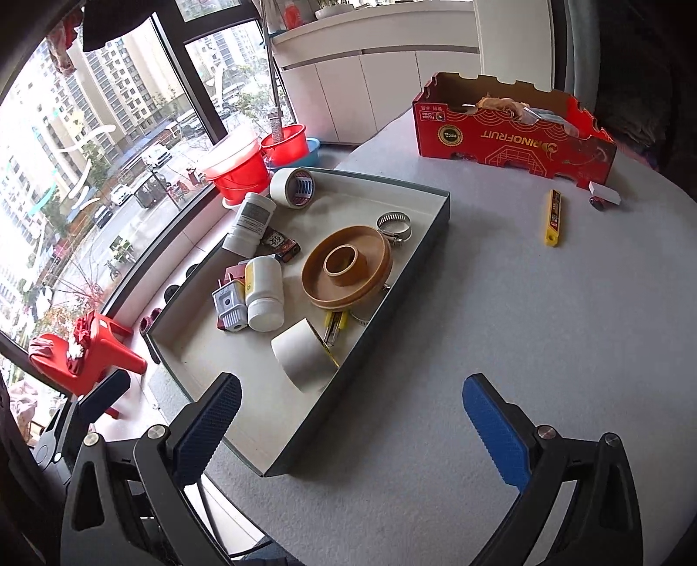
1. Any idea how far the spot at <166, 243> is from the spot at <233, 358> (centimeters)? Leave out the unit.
135.6
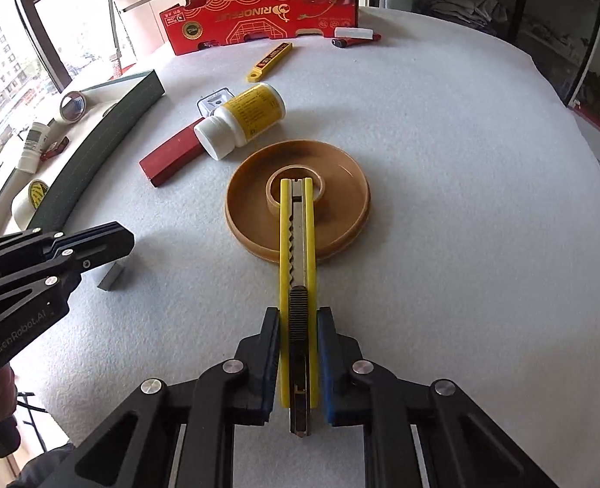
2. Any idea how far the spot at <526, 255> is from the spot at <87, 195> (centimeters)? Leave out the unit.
35.8
